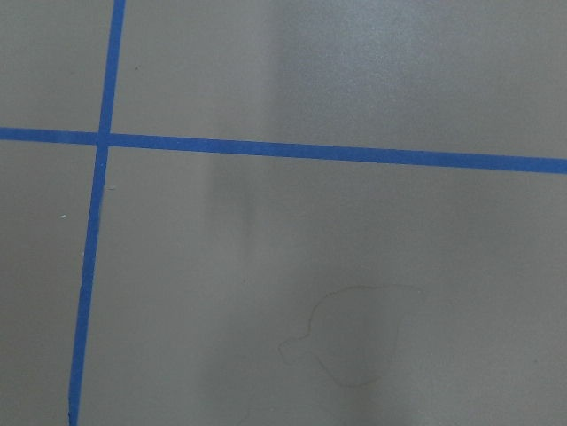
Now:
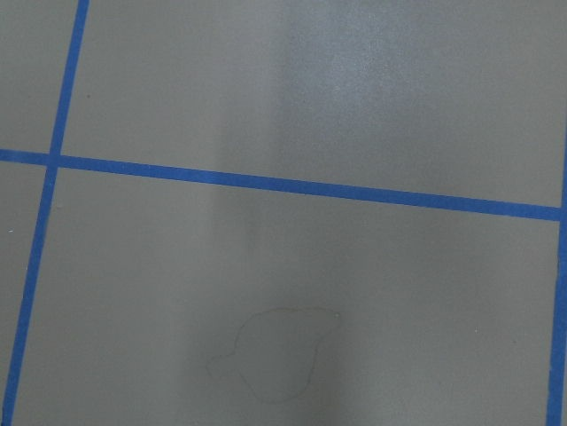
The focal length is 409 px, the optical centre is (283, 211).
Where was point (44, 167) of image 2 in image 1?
[94, 146]
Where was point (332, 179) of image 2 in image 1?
[407, 144]
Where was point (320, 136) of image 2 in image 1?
[391, 97]
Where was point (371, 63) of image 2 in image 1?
[445, 13]
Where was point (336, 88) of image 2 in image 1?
[406, 43]
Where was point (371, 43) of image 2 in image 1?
out of view
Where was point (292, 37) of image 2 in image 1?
out of view
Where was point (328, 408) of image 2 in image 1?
[413, 390]
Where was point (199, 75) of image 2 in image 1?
[254, 39]
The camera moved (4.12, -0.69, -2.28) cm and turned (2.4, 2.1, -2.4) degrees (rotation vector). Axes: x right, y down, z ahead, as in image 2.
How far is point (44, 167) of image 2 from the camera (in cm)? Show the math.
Same point in image 1: (94, 146)
Lens distortion: small
Without the rotation = (94, 146) rotated by (-2.4, -2.1, 2.4) degrees = (79, 154)
Disparity in x = 79 − 44 = 35 px
Pixels from centre = 79 − 283 = -204 px
Depth = (focal length × move right − pixels from centre × move ahead) ÷ disparity = (409 × 4.12 − (-204) × (-2.28)) ÷ 35 = (1685.08 − 465.12) ÷ 35 = 1219.96 ÷ 35 = 34.9 cm
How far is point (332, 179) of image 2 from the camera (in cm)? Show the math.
Same point in image 1: (407, 144)
Lens distortion: small
Without the rotation = (407, 144) rotated by (-2.4, -2.1, 2.4) degrees = (392, 167)
Disparity in x = 392 − 332 = 60 px
Pixels from centre = 392 − 283 = 109 px
Depth = (focal length × move right − pixels from centre × move ahead) ÷ disparity = (409 × 4.12 − 109 × (-2.28)) ÷ 60 = (1685.08 − (-248.52)) ÷ 60 = 1933.6 ÷ 60 = 32.2 cm
